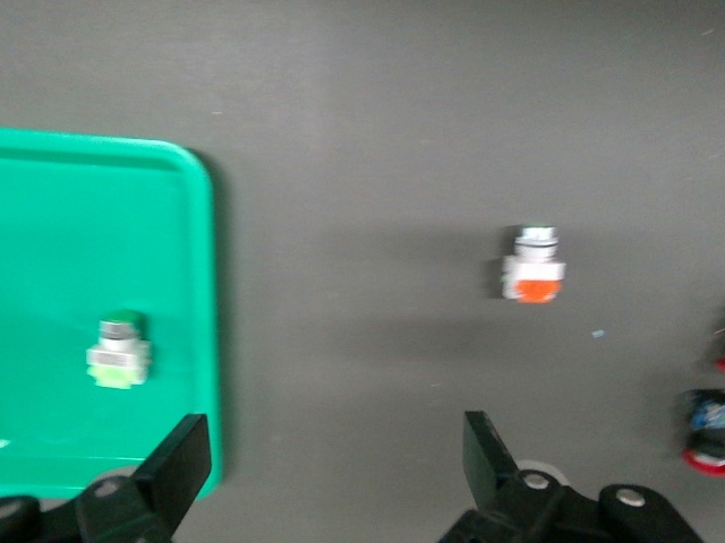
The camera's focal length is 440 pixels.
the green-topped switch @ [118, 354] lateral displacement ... left: 0.20 metres
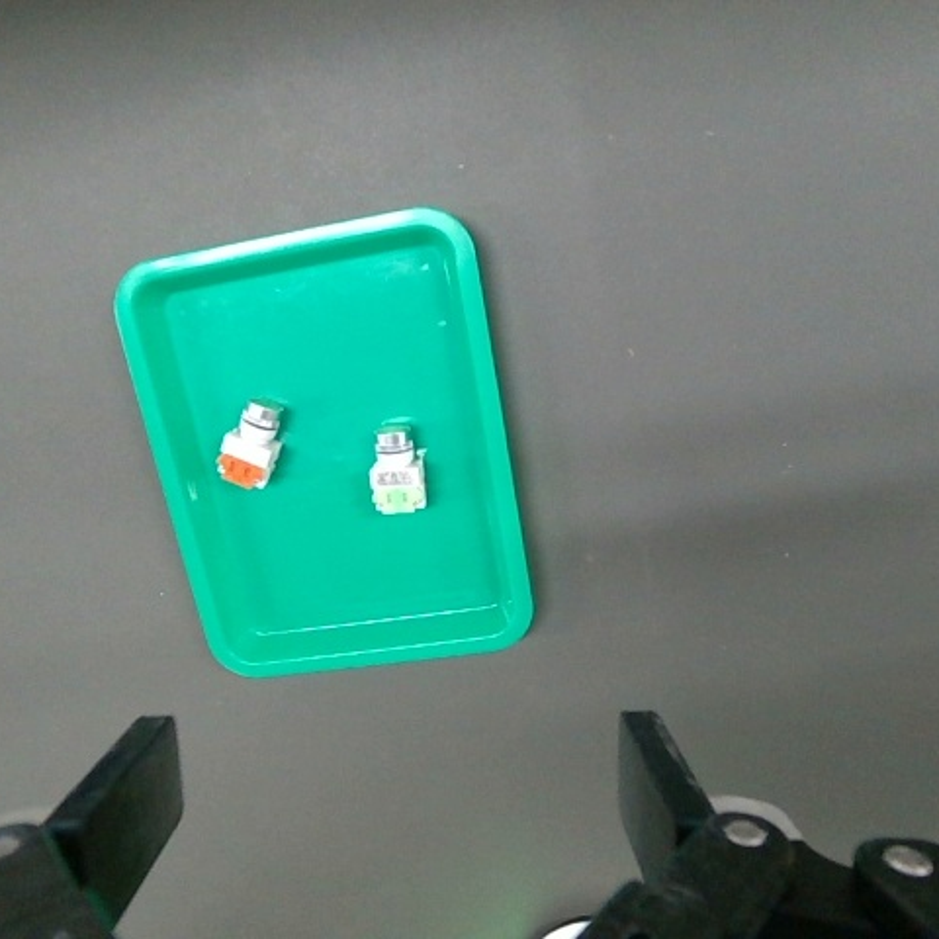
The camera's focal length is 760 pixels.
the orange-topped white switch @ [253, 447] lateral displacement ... left: 0.14 metres
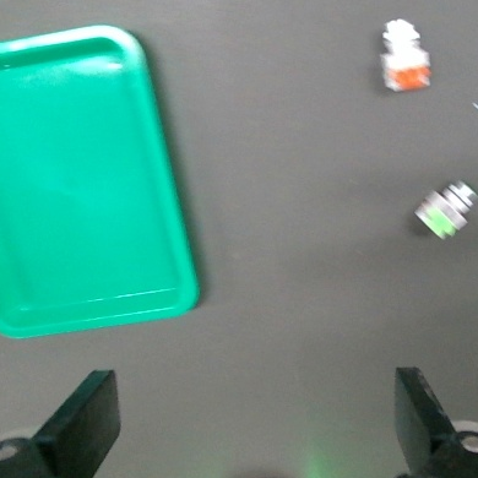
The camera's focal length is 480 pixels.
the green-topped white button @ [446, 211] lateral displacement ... right: 0.19 metres
